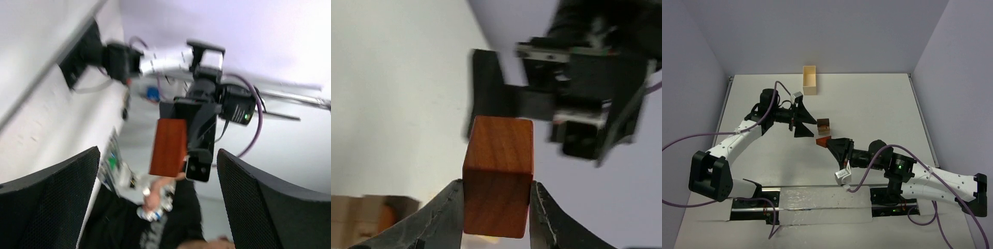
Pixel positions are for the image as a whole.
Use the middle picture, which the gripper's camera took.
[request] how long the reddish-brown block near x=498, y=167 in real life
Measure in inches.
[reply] Estimated 2.3in.
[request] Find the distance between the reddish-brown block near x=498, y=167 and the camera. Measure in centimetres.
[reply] I'd say 13.9cm.
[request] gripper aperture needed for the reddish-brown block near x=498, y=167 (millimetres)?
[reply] Just about 29mm.
